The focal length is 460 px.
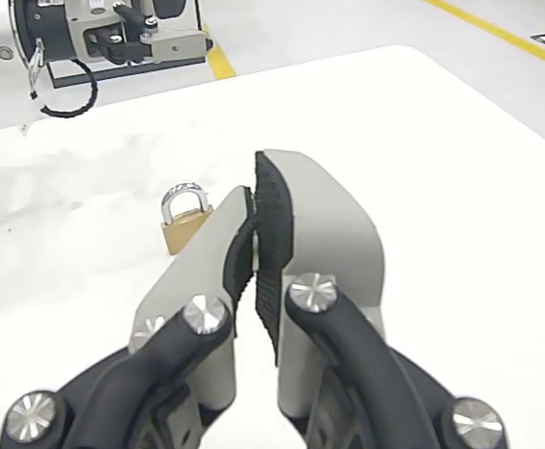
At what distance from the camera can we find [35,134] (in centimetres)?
54.8

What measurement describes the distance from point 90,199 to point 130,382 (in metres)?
0.41

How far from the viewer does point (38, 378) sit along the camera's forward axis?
0.30 meters

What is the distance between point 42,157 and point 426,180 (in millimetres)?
414

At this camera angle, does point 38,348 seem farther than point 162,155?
No

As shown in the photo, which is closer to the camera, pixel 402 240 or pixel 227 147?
pixel 402 240

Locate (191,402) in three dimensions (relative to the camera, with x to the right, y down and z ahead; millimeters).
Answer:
(-14, 31, 82)

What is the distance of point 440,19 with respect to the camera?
256.1cm

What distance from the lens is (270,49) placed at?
2.36m

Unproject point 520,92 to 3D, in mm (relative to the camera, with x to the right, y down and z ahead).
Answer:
(1017, -541, 1916)

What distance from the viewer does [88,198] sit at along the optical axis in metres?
0.45

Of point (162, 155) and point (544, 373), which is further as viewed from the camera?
point (162, 155)

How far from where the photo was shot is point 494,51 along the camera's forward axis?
2.21 meters

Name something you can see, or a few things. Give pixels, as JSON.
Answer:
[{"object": "padlock", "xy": [187, 218]}]

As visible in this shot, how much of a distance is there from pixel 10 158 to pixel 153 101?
7.56 inches

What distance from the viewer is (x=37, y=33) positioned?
337 mm

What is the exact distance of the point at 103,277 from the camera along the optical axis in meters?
0.37

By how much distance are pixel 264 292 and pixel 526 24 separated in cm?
290.3
